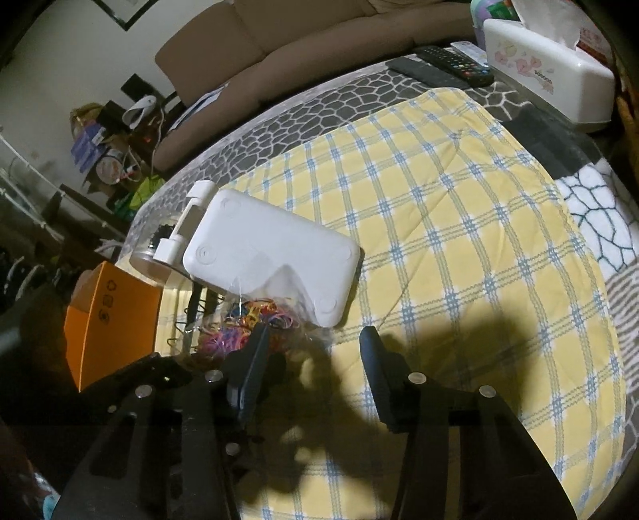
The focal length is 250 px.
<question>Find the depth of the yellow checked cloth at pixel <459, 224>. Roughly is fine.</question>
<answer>148 millimetres</answer>
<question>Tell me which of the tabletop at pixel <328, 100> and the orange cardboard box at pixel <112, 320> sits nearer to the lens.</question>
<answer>The orange cardboard box</answer>
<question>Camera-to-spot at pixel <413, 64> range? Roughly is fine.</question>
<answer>263 millimetres</answer>
